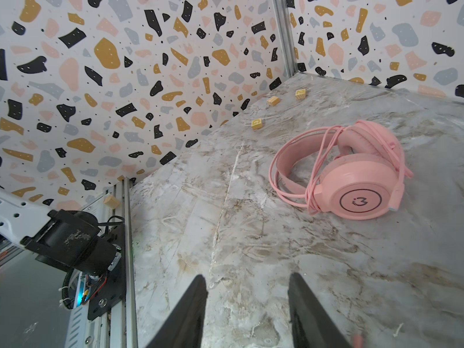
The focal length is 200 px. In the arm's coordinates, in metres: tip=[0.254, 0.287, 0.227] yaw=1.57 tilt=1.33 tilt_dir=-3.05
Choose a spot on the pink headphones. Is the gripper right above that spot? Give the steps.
Pink headphones: pixel (357, 189)
Spot straight below the gripper: below the image
Offset right in the image ≈ 0.111 m
Offset up in the image ≈ 0.140 m
Image right, in the arm's axes = (cos(yaw), sin(yaw)) = (cos(1.57), sin(1.57)) = (0.001, 1.000)
Image up, in the arm's axes = (-sin(yaw), cos(yaw)) = (-1.000, 0.001)
Move = offset right * image right + offset up * image up = 0.111 * (0.001, 1.000) + 0.140 * (-1.000, 0.001) = (-0.140, 0.111) m
Target = tip + move = (0.254, 0.287) + (-0.140, 0.111) = (0.114, 0.398) m
Distance to move = sqrt((-0.140)^2 + 0.111^2) = 0.179 m
Lined up (within 0.02 m)? 0.179 >= 0.02, so no
